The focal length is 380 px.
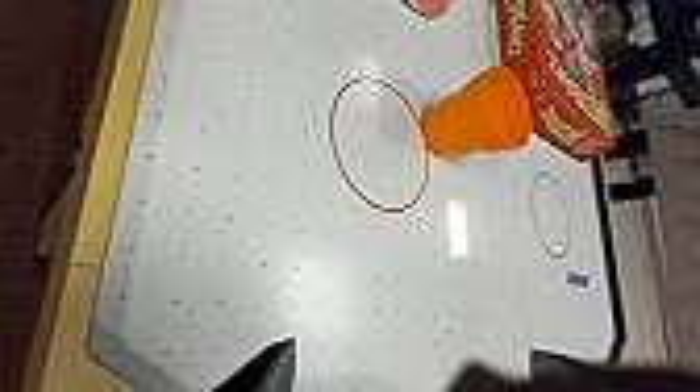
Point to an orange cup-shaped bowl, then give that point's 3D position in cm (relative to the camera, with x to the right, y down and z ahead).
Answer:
(481, 110), at (11.4, -7.4, 32.7)

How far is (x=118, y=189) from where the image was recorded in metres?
0.20

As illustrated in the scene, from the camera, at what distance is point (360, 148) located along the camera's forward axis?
329 mm

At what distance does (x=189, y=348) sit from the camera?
0.707 feet

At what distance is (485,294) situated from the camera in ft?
1.34

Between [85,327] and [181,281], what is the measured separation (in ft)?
0.16

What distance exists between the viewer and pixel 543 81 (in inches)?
19.32

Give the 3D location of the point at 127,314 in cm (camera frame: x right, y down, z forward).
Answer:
(-11.7, 6.3, 19.9)

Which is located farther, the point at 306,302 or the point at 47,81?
the point at 47,81

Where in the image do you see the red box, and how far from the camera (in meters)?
(556, 72), 0.522 meters

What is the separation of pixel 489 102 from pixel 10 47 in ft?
3.38

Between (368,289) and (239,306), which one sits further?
(368,289)

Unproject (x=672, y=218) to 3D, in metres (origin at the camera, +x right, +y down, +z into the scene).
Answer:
(1.391, 0.098, 1.625)

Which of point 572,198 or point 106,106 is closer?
point 106,106

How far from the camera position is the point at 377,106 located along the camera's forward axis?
0.35 meters

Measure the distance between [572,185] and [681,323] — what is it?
1367 millimetres

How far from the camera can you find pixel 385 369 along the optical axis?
0.30 m

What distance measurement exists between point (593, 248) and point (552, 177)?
170 millimetres

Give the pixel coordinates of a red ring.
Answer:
[377, 143]

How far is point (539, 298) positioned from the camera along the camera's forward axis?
0.49 meters
